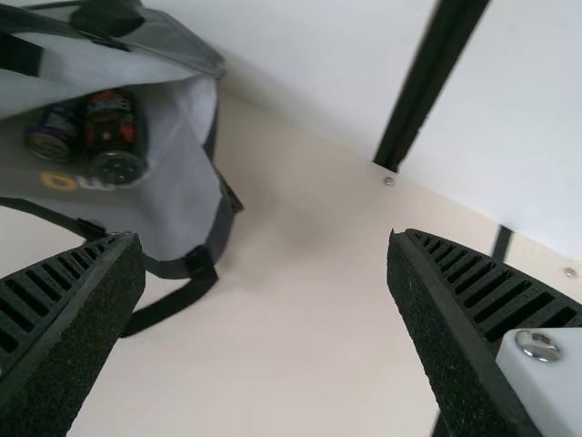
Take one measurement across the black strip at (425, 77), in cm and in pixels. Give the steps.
True size ~ 3.9 cm
Endpoints: (410, 69), (442, 87)
Apparent size = sqrt((442 - 410)**2 + (87 - 69)**2) = 37 px
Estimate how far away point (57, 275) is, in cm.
8.7
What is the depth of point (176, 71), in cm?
27.4
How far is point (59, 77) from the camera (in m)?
0.275
